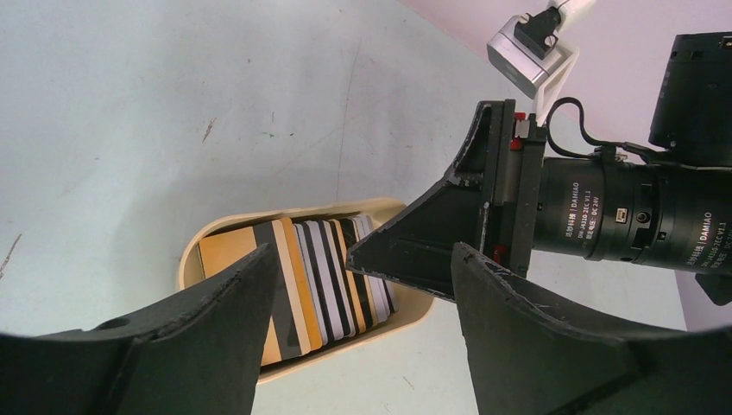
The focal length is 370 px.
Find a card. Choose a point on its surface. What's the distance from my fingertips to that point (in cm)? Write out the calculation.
Where the fingertips would meet: pixel (364, 253), depth ~ 14.9 cm
Card: pixel (291, 235), depth ~ 24.2 cm
Forward = object depth - fingertip depth = 24.2 - 14.9 = 9.3 cm
Right of the fingertips ~ -4.8 cm
Down from the fingertips ~ 0.0 cm
Distance = sqrt(forward**2 + right**2 + down**2) = sqrt(9.3**2 + (-4.8)**2 + 0.0**2) = 10.5 cm
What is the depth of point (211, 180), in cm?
27.4
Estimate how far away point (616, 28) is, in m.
0.462
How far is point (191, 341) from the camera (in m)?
0.077
